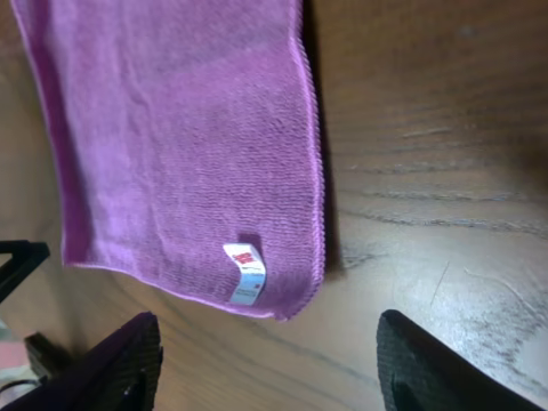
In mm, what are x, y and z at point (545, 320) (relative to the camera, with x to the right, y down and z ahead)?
(86, 36, 119)

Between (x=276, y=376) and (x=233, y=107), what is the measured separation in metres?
0.153

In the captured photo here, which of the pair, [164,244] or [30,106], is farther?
[30,106]

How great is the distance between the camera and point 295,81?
162 mm

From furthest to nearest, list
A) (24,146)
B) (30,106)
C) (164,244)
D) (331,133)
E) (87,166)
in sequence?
(24,146), (30,106), (87,166), (164,244), (331,133)

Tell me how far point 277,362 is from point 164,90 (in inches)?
6.89

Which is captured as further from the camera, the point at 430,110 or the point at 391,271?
the point at 391,271

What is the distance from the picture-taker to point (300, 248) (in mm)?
174

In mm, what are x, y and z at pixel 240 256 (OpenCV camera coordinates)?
(-19, 28, 204)

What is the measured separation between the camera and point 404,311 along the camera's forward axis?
0.495 ft

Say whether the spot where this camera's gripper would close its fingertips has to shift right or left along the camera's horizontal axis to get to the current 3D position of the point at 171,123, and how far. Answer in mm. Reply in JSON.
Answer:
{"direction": "left", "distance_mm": 61}

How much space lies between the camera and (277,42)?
164mm

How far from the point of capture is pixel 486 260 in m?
0.127

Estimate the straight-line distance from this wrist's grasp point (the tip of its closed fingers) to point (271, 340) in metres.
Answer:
0.123

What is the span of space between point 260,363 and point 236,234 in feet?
0.264

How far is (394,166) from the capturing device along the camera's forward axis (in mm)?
141

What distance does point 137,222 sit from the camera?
0.283 metres

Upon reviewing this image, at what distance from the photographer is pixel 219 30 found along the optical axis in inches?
7.30

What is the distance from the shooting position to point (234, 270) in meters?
0.216

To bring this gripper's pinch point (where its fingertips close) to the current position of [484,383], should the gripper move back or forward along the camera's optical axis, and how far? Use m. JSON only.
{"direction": "back", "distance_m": 0.034}

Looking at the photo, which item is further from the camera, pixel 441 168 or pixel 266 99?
pixel 266 99

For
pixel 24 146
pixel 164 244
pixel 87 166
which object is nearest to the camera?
pixel 164 244

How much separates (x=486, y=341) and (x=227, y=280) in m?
0.132

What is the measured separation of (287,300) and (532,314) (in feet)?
0.307

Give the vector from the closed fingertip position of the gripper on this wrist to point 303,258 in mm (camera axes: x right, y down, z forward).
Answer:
(16, -10, 79)

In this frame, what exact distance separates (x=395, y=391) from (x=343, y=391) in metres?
0.109

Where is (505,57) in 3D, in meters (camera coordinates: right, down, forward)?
(0.069, -0.044, 0.111)
